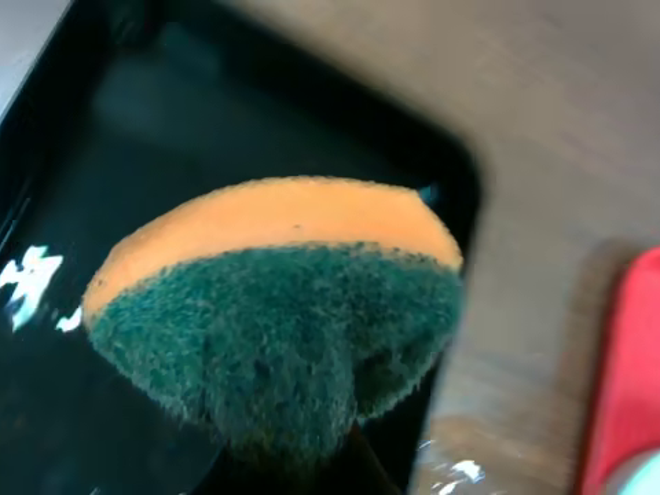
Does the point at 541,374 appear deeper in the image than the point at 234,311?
Yep
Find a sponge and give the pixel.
272,290
